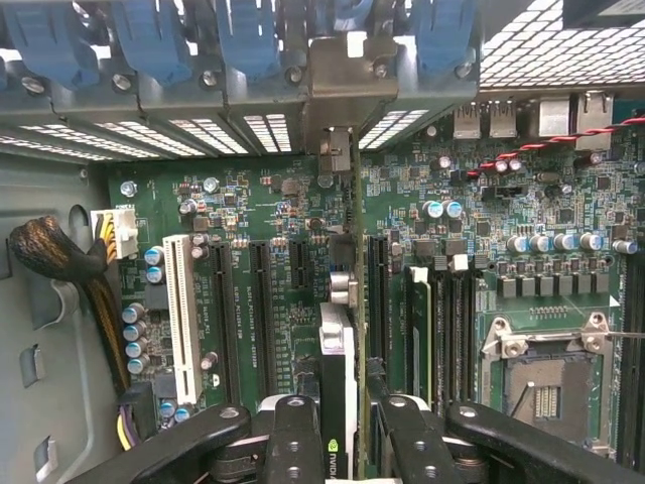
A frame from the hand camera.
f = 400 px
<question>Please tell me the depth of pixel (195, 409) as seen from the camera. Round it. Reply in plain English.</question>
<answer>Depth: 21 cm.</answer>
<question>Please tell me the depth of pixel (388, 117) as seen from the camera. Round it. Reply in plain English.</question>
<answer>Depth: 12 cm.</answer>
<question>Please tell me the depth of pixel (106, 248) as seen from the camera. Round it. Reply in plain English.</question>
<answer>Depth: 17 cm.</answer>
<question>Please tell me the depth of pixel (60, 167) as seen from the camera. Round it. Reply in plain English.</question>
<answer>Depth: 17 cm.</answer>
